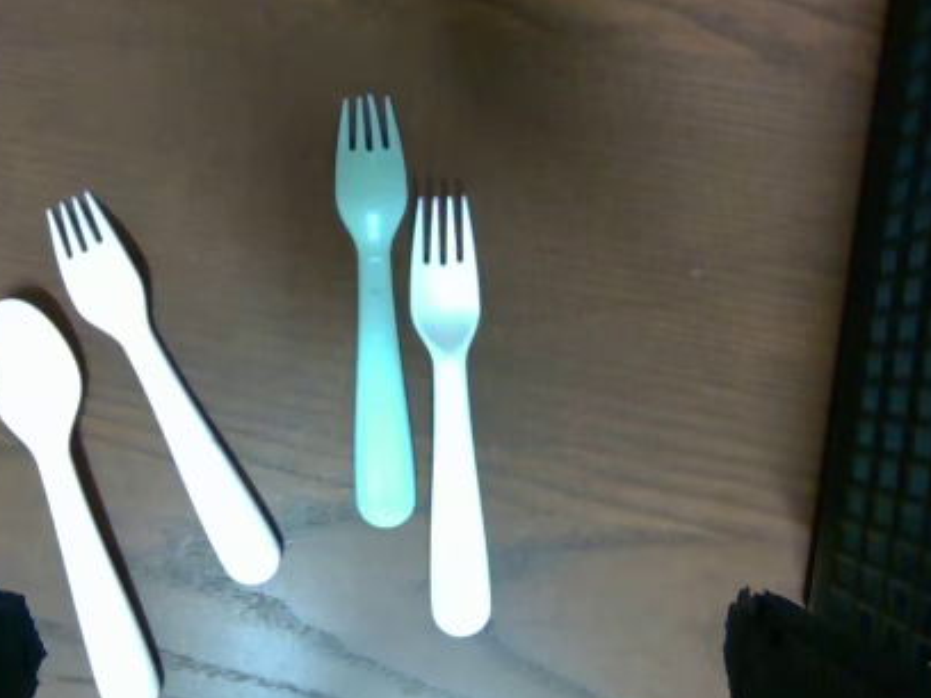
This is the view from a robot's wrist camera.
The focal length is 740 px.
* **TCP to the white spoon at (x=30, y=368) along tool axis (inches):** 7
* **the white fork at (x=96, y=265) offset from gripper (L/R) (inches):** 4 left
* **the white fork at (x=96, y=265) approach-axis distance ahead of gripper (inches):** 7
* **lateral move to align with the white spoon at (x=30, y=368) (inches):** 5 left
